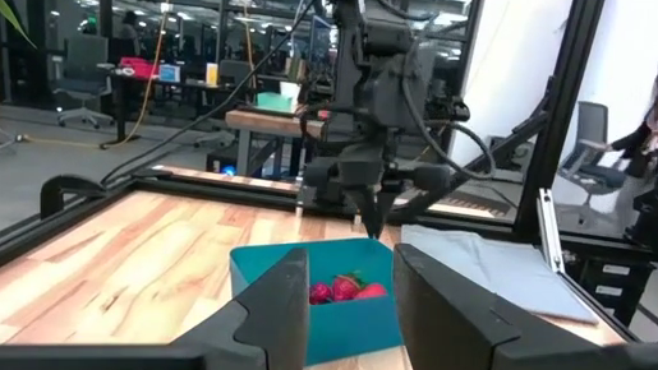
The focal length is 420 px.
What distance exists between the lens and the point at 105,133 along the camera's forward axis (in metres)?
4.244

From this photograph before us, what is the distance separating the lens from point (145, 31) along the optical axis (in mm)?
4255

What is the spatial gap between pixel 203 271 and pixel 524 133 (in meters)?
0.574

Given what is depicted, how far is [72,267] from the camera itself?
1.533 feet

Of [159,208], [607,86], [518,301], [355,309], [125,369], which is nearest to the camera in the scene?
[125,369]

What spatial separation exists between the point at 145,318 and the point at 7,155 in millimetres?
4034

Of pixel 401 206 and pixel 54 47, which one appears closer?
pixel 401 206

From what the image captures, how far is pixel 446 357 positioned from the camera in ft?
0.243

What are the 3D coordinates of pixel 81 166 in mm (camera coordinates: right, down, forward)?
(-2111, -158, 3413)

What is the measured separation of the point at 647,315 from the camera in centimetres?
242.5

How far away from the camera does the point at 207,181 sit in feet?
2.674

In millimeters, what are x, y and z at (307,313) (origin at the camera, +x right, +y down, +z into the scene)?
(-5, 29, 92)

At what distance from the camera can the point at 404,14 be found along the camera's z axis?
0.541 meters

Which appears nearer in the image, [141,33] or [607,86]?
[607,86]

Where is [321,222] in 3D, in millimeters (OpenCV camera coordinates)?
(-14, 67, 732)

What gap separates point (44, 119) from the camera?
4.400 m

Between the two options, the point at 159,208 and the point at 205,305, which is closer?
the point at 205,305

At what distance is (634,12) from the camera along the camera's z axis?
3.519 meters

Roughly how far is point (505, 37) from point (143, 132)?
11.949ft

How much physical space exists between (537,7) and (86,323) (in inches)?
170.53

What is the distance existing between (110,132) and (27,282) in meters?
4.391

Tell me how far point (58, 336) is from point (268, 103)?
214.6 centimetres

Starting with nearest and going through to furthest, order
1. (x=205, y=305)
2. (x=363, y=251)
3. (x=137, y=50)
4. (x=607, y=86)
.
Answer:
1. (x=205, y=305)
2. (x=363, y=251)
3. (x=607, y=86)
4. (x=137, y=50)
